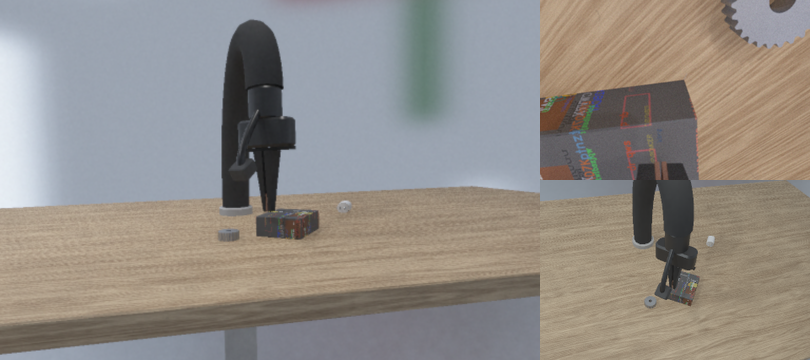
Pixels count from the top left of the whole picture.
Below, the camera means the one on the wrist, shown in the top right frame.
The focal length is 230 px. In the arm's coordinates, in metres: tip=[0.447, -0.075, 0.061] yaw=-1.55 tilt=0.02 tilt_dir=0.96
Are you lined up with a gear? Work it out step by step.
Gear: at (787, 6)
Going straight down, the gripper lands at: (659, 161)
Gap right in the image ~ 0.053 m
Gap up in the image ~ 0.062 m
Image right, in the arm's axes = (cos(yaw), sin(yaw)) = (cos(-1.55), sin(-1.55)) = (0.021, -1.000)
Image up, in the arm's axes = (-sin(yaw), cos(yaw)) = (1.000, 0.021)
Move = gap right * image right + gap up * image up = 0.053 * (0.021, -1.000) + 0.062 * (1.000, 0.021) = (0.063, -0.052) m
Target = tip + move = (0.447, -0.075) + (0.063, -0.052) = (0.510, -0.127) m
Distance to move = sqrt(0.063**2 + (-0.052)**2) = 0.082 m
Lined up (within 0.02 m)? 0.082 >= 0.02, so no
